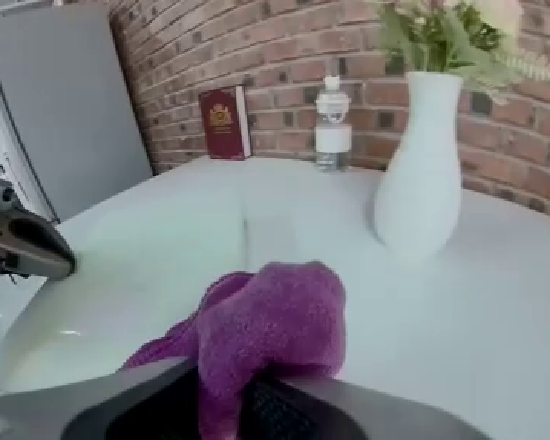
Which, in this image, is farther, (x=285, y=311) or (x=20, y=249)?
(x=20, y=249)

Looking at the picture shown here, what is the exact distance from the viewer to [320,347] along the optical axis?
87mm

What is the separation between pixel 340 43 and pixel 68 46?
95.7 centimetres

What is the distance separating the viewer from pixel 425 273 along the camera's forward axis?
0.848 feet

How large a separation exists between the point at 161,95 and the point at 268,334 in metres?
1.04

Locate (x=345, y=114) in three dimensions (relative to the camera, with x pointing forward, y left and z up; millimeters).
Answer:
(481, -154, 221)

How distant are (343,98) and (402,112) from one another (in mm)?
133

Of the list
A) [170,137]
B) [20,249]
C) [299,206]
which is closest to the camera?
[20,249]

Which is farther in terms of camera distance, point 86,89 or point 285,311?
point 86,89

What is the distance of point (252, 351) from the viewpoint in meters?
0.08

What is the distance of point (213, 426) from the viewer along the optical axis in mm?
78

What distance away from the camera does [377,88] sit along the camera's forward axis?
1.581 ft

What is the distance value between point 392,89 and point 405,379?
0.53 meters

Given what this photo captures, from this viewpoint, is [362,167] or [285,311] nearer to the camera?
[285,311]

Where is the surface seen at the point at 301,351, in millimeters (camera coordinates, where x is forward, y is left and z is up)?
(84, -12, -51)

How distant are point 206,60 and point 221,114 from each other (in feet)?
0.65

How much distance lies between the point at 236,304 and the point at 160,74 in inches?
39.89

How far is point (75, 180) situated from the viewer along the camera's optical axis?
70.9cm

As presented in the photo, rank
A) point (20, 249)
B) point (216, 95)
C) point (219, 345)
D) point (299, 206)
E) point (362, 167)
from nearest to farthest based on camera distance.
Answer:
point (219, 345)
point (20, 249)
point (299, 206)
point (362, 167)
point (216, 95)

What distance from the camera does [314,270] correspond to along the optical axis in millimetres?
105

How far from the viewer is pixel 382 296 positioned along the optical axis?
234 mm

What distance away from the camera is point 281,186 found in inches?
20.03

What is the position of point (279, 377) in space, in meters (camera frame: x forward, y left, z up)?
(0.077, -0.004, -0.059)
